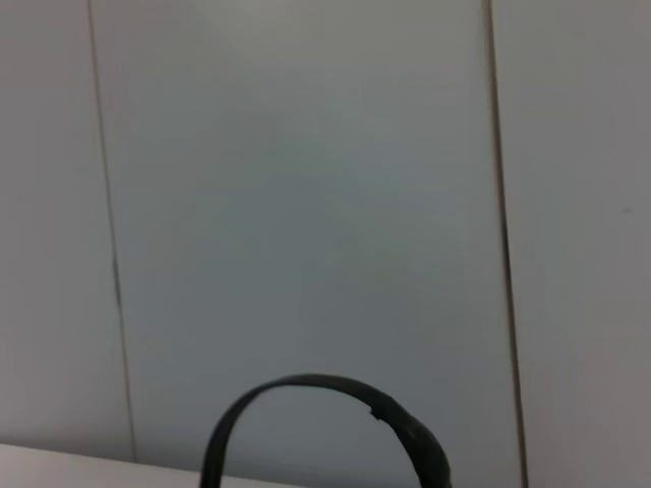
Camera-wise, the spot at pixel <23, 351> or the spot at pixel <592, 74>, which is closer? spot at pixel <592, 74>
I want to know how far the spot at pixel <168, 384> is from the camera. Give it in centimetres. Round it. 61
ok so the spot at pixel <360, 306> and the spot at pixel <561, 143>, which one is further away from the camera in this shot spot at pixel <360, 306>
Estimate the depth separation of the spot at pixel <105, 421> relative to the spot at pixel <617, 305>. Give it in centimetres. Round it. 25
